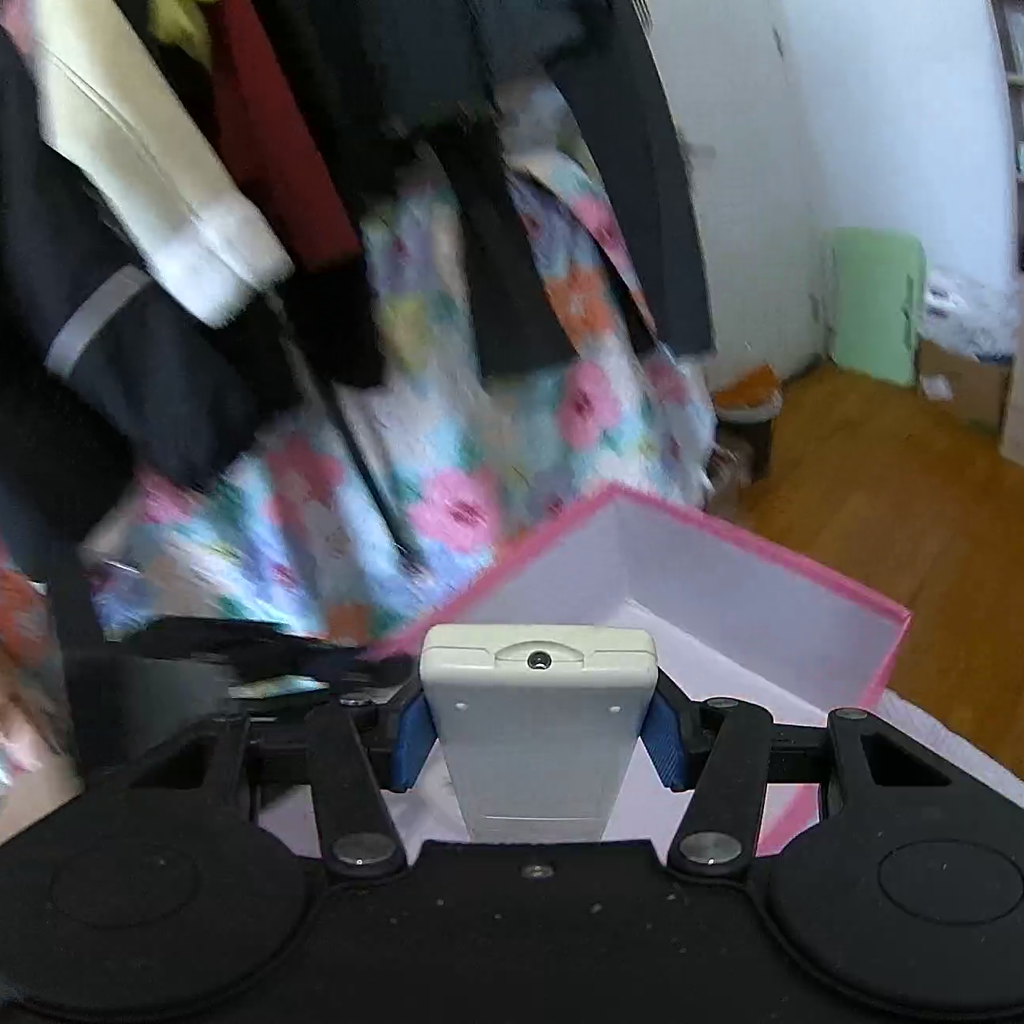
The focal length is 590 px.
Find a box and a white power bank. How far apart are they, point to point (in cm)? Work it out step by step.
Box: pixel (957, 382), depth ≈ 156.5 cm
White power bank: pixel (536, 709), depth ≈ 11.3 cm
Difference across the image ≈ 156.4 cm
Depth difference = 156.5 − 11.3 = 145.2 cm
Total distance = √(difference across the image² + depth difference²) = √(156.4² + 145.2²) = 213.4 cm
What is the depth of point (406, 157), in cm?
70.8
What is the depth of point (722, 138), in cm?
141.6
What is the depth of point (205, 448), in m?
0.464
